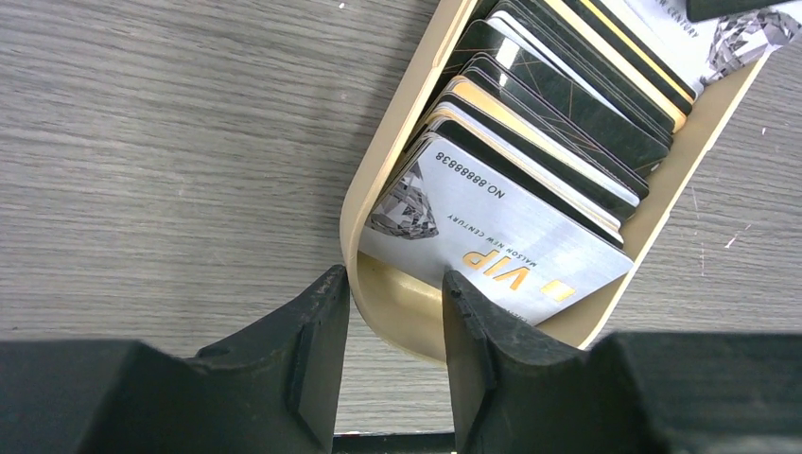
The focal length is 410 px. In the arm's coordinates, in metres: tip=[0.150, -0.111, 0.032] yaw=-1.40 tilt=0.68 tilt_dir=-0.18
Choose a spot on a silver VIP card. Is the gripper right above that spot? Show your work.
Silver VIP card: at (493, 246)
Going straight down, the gripper lands at: (391, 275)
Gap right in the image ≈ 0.029 m
Gap up in the image ≈ 0.014 m
Image right, in the arm's axes = (cos(yaw), sin(yaw)) = (cos(-1.40), sin(-1.40)) = (0.170, -0.985)
Image up, in the arm's axes = (-sin(yaw), cos(yaw)) = (0.985, 0.170)
Move = gap right · image right + gap up · image up = 0.029 · (0.170, -0.985) + 0.014 · (0.985, 0.170) = (0.019, -0.026) m
Target = tip + move = (0.150, -0.111) + (0.019, -0.026) = (0.169, -0.137) m
Distance to move = √(0.019² + (-0.026)²) = 0.032 m
Lined up (within 0.02 m)? 0.032 ≥ 0.02, so no
